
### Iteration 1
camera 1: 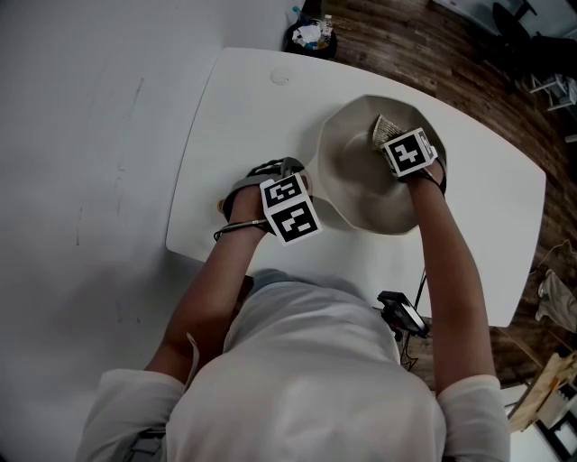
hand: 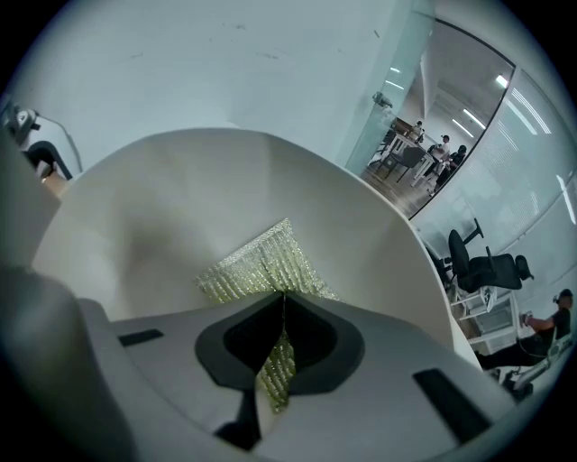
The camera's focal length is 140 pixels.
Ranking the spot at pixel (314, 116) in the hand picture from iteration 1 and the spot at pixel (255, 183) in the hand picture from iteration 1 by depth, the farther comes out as the spot at pixel (314, 116) in the hand picture from iteration 1.

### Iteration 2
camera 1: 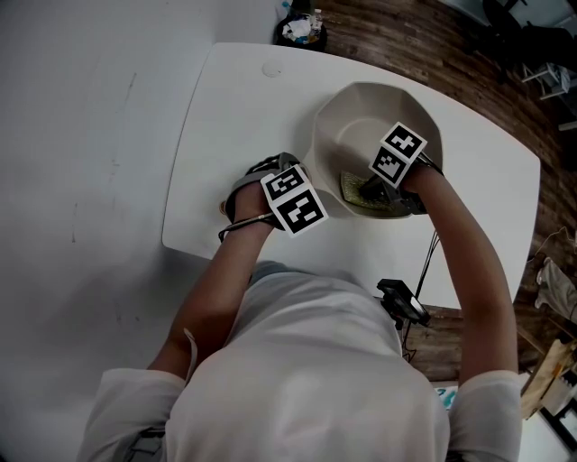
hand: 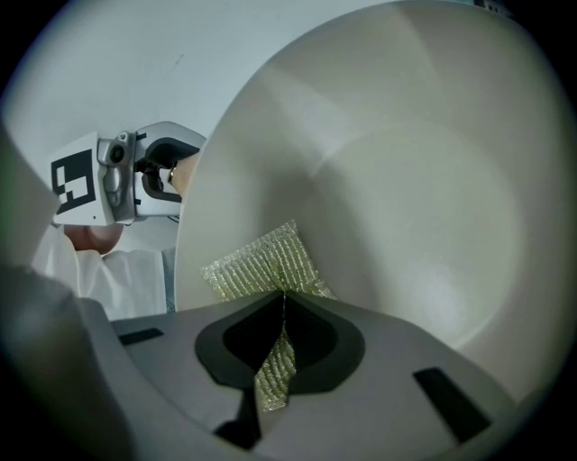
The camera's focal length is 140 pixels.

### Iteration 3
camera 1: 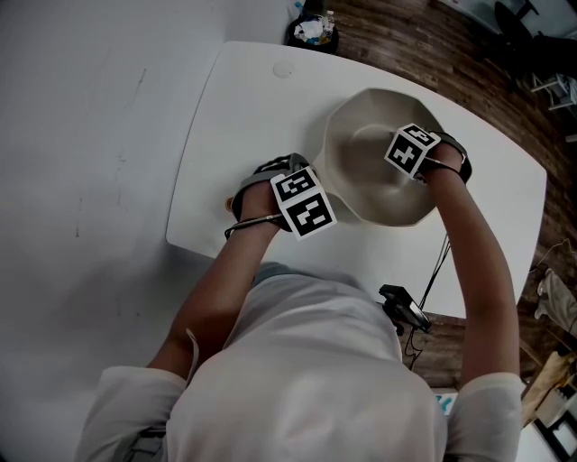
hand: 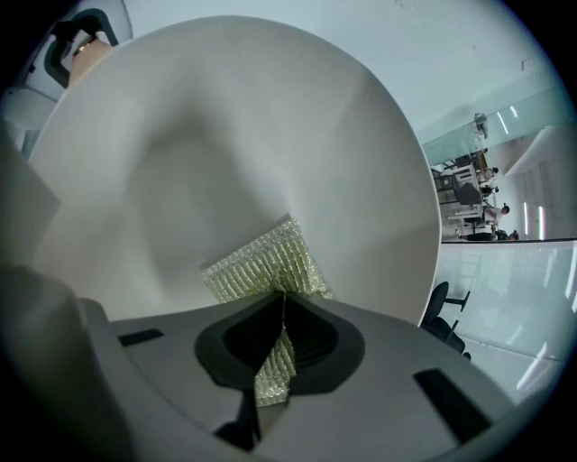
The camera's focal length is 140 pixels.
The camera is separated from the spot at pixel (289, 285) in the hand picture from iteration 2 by five inches.
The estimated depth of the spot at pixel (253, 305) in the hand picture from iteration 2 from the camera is three inches.
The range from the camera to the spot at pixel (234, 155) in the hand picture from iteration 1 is five inches.
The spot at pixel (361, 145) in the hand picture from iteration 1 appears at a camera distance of thirty-seven inches.
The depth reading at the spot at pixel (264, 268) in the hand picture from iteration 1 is five inches.
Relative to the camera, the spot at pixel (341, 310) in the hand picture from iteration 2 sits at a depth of three inches.
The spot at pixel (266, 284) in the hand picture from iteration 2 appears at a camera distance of five inches.
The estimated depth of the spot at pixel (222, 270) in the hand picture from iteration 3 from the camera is five inches.
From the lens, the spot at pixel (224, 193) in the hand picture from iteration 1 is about five inches away.
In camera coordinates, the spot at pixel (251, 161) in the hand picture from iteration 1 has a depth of five inches.
